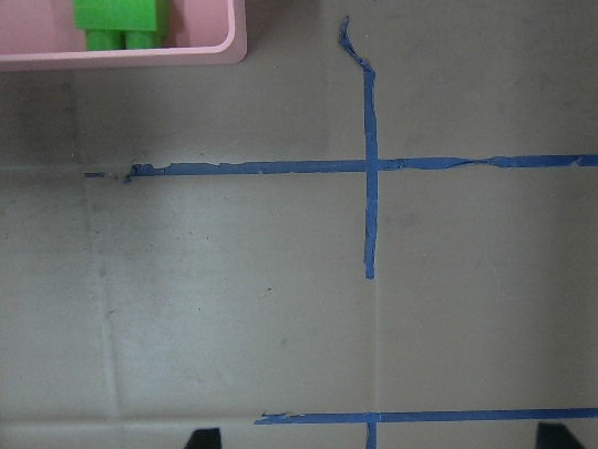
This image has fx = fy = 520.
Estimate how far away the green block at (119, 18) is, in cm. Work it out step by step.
True size ≈ 6.9 cm
Edges: (74, 18), (167, 18)
Size in the image = 167 - 74 = 93 px
Distance from the camera = focal length × true size / size in the image = 520 × 6.9 / 93 = 38.6 cm
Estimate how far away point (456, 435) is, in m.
0.50
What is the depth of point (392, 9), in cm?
42.4
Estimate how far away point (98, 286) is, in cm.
47.2
